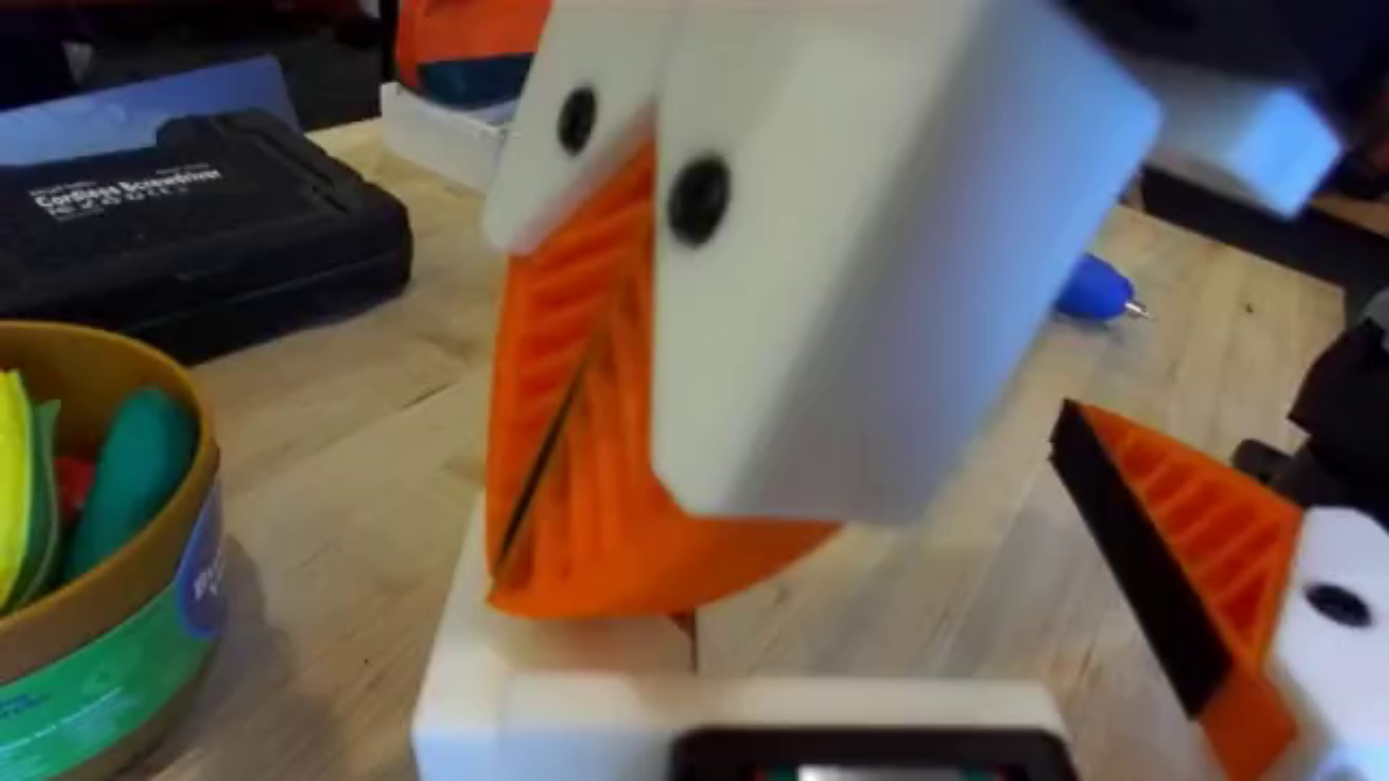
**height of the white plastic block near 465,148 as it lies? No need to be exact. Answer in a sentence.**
The white plastic block near 465,148 stands 2 in high.

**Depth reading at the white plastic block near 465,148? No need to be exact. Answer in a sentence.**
The white plastic block near 465,148 appears at a camera distance of 23 in.

